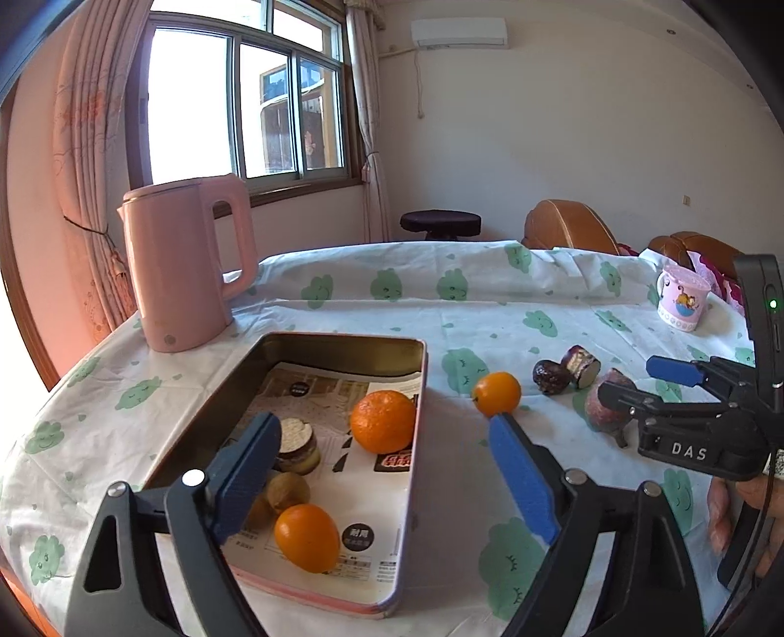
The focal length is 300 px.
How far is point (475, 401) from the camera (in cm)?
22.1
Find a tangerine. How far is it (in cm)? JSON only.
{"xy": [382, 421], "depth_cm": 18.4}
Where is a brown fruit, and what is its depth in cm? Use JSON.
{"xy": [608, 421], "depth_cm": 17.3}
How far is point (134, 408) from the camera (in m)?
0.231
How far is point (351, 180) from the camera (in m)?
2.026
